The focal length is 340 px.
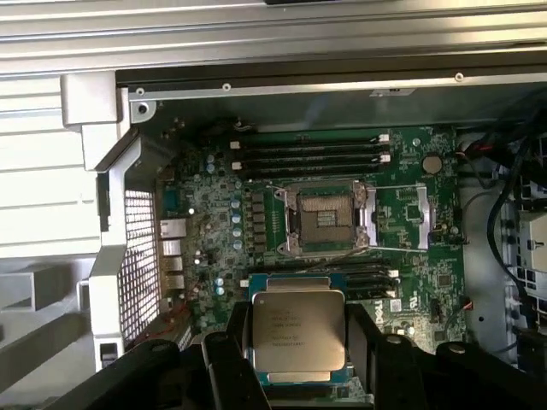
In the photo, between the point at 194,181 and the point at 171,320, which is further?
the point at 194,181

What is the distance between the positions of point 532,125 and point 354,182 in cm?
17.2

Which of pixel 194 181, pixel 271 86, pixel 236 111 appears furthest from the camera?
pixel 194 181

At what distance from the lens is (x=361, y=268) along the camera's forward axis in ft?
1.15

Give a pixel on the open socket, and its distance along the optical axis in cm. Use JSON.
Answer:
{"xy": [326, 219], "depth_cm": 34.7}

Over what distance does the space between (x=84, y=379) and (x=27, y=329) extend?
8.0cm

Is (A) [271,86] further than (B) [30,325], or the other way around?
(B) [30,325]

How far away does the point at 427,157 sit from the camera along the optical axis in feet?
1.15

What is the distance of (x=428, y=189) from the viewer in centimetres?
35.4

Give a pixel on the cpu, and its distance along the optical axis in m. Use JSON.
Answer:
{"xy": [296, 333], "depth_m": 0.140}

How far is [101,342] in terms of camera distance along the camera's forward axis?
19.6cm

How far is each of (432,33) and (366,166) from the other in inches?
6.99

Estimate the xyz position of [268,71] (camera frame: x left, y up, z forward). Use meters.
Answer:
(0.002, 0.081, 0.196)

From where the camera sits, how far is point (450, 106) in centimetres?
27.1

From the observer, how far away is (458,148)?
35.7 centimetres

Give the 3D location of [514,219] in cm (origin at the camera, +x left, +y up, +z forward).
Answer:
(-26.0, -1.2, 35.9)

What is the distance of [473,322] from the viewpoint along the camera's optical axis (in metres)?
0.37

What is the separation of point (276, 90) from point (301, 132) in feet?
0.51

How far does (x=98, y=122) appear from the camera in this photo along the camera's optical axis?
19.6 cm

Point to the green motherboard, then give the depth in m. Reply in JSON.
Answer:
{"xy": [206, 256], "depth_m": 0.347}
